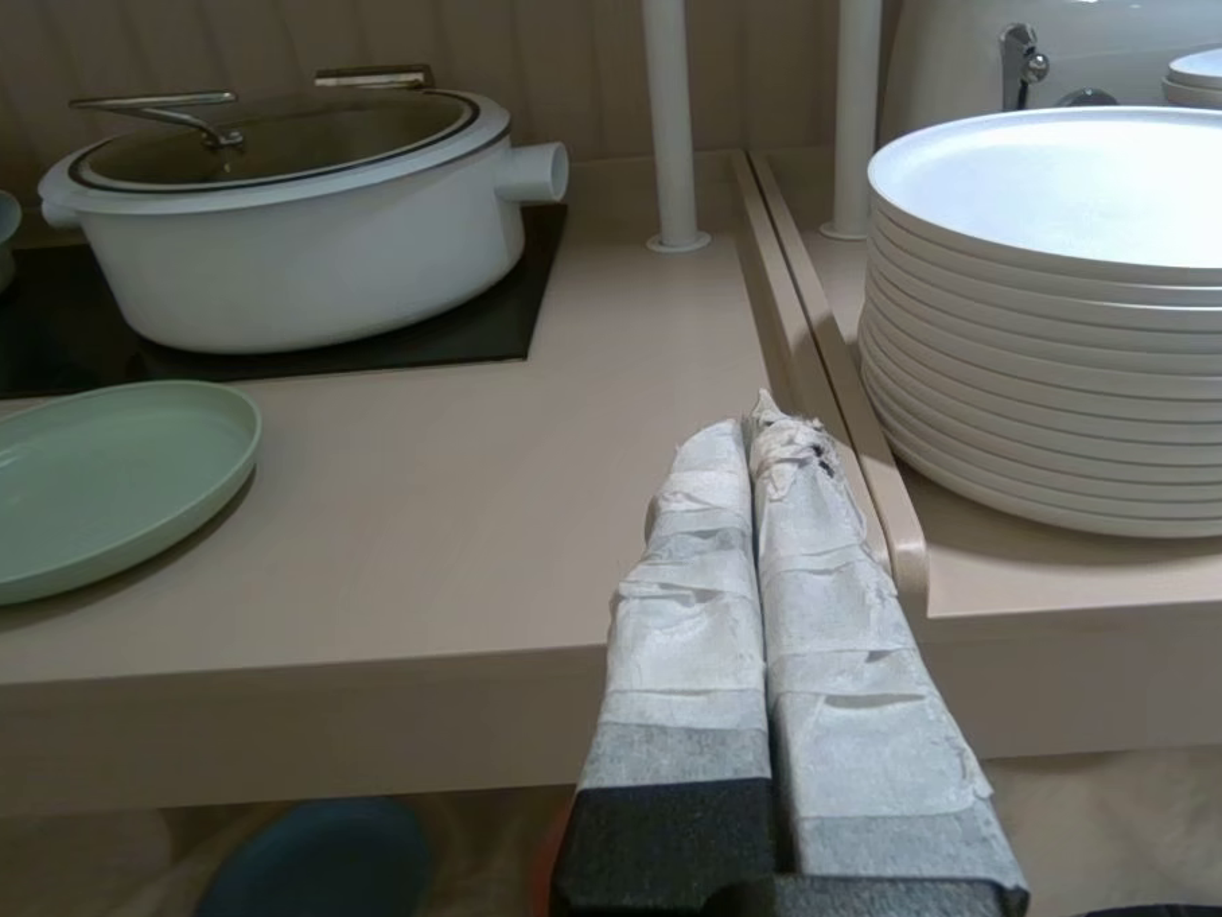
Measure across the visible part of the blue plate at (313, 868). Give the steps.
Actual span ≈ 18.4 cm
Endpoints: (220, 868), (431, 868)
Span in pixels = 431 - 220 = 211 px
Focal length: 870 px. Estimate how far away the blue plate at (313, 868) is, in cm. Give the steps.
Distance from the camera = focal length * actual span / span in pixels = 870 * 18.4 / 211 = 75.9 cm
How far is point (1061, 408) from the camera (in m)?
0.33
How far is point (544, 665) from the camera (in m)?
0.34
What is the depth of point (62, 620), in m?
0.37
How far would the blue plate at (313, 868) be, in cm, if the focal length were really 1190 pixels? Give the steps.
Distance from the camera = focal length * actual span / span in pixels = 1190 * 18.4 / 211 = 103.8 cm
